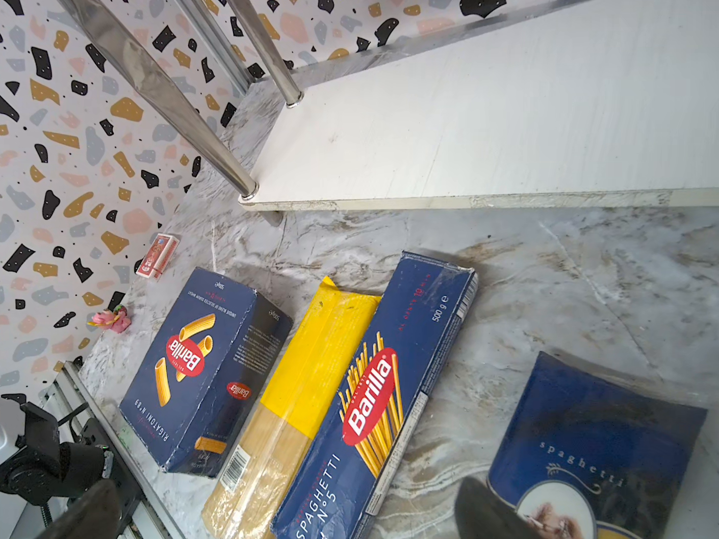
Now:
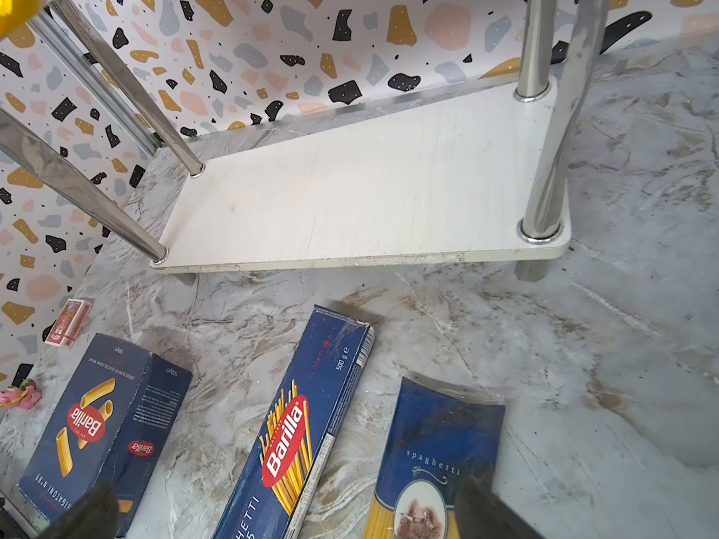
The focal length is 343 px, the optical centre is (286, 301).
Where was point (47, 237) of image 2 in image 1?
[143, 172]
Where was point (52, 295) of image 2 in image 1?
[144, 230]
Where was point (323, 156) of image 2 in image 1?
[454, 73]
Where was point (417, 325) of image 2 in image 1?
[565, 290]
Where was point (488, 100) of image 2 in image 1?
out of view
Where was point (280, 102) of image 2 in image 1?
[395, 21]
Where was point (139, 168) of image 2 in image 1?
[231, 106]
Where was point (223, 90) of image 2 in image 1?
[329, 9]
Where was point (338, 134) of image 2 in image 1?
[477, 44]
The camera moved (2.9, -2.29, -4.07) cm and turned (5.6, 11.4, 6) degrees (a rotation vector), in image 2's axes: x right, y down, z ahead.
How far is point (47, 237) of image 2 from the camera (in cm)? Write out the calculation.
Same point in image 1: (143, 172)
Lens distortion: small, but non-square pixels can throw off triangulation
Depth ≈ 72.2 cm
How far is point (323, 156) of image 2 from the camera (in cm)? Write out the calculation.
Same point in image 1: (454, 73)
Lens distortion: small, but non-square pixels can throw off triangulation
Depth ≈ 44.4 cm
